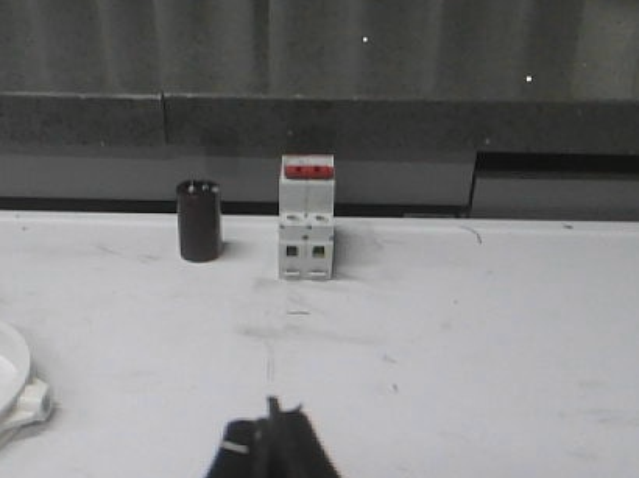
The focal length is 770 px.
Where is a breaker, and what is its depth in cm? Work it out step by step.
Pixel: (304, 175)
Endpoints: (279, 217), (332, 217)
Size in pixels = 332 − 279 = 53 px
Physical size ≈ 3.4 cm
Distance from the camera = focal length × physical size ÷ size in pixels = 770 × 3.4 ÷ 53 = 49.4 cm
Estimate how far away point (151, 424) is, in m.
0.389
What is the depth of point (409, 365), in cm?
42.8
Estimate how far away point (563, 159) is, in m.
0.569
